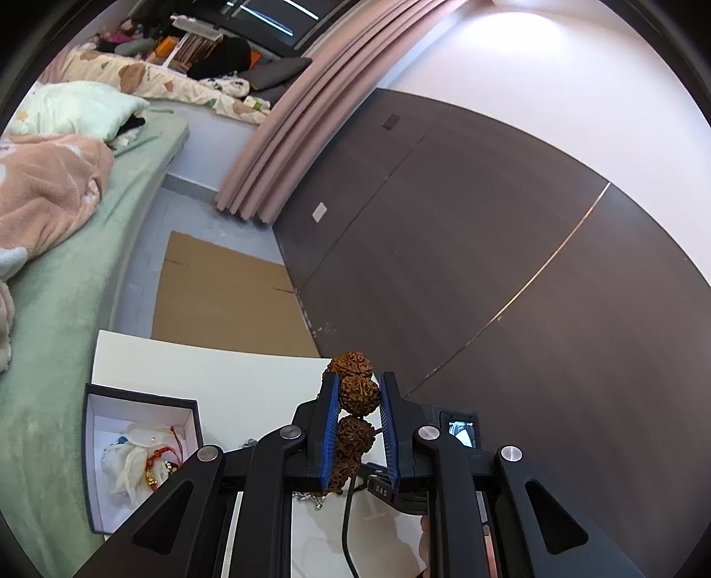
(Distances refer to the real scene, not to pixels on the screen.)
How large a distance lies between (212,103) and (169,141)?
62.1 centimetres

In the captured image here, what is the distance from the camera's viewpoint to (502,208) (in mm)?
713

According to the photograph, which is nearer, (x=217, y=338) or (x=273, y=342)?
(x=217, y=338)

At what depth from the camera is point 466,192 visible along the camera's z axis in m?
0.81

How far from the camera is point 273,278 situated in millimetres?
1346

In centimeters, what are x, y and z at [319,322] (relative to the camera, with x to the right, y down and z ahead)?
(-16.7, 5.9, 119.0)

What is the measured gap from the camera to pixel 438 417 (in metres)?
0.22

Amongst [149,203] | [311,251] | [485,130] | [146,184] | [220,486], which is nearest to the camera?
[220,486]

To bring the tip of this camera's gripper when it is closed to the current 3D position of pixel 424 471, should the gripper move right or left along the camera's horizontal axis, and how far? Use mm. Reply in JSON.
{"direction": "right", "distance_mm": 19}

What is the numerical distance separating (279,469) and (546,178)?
920 mm

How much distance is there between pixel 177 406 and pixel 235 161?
5.261ft

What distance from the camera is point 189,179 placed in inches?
50.31

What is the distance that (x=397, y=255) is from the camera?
3.164 ft

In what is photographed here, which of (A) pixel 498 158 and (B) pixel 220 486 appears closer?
(B) pixel 220 486

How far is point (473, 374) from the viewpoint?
2.276ft

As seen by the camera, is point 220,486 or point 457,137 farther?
point 457,137

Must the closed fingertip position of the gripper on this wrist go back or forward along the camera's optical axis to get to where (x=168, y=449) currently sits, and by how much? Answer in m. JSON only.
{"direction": "forward", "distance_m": 0.040}

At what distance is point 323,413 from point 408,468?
0.04m

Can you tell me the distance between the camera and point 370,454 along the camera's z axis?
0.35 meters

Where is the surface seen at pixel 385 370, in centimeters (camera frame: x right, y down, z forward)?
(9.3, 20.7, 90.3)

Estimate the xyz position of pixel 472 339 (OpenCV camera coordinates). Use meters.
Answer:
(0.321, 0.085, 0.718)

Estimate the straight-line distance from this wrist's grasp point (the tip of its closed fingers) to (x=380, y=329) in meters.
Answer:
0.83

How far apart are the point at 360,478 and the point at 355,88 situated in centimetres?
169.6

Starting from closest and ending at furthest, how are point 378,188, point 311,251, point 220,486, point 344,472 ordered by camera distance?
point 220,486, point 344,472, point 378,188, point 311,251

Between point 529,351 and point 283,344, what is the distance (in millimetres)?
870

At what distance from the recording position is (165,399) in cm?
17.6

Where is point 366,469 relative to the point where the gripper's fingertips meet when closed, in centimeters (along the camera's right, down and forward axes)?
(1.2, 16.1, 16.3)
